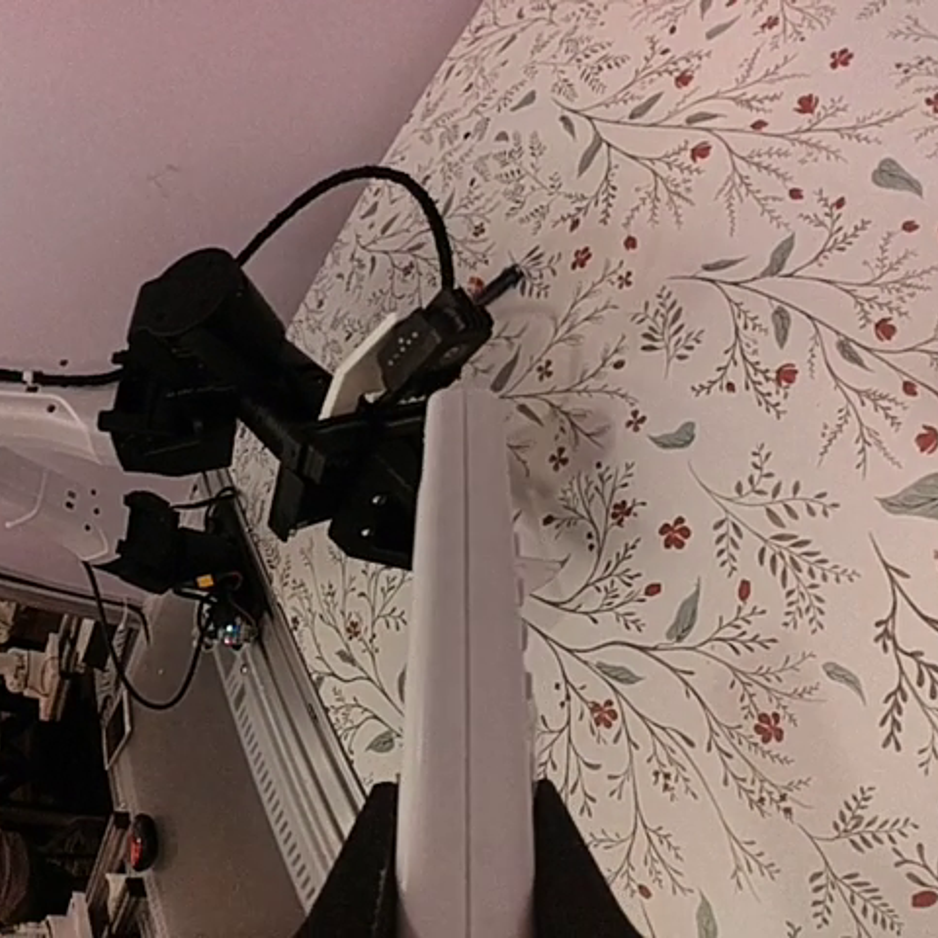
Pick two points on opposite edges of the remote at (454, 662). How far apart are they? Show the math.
True span ≈ 1.5 cm
Endpoints: (409, 662), (522, 662)
Span in pixels = 522 - 409 = 113 px
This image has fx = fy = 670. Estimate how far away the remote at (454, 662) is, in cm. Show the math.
Distance = focal length × true span / span in pixels = 670 × 1.5 / 113 = 8.9 cm
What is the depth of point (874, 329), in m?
0.256
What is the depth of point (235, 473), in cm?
75.5
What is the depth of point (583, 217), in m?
0.422
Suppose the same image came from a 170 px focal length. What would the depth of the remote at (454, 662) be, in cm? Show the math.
Distance = focal length × true span / span in pixels = 170 × 1.5 / 113 = 2.3 cm
